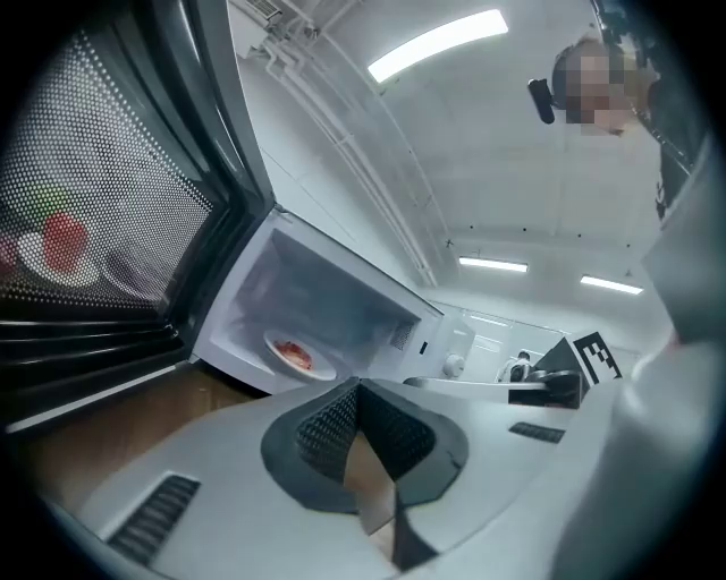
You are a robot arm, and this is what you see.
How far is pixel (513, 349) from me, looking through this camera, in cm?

257.3

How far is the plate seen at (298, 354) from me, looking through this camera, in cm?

26.6

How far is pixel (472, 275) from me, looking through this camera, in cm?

378.3

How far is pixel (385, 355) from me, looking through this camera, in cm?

31.8

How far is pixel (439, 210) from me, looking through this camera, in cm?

241.8

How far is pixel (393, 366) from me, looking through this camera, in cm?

28.3

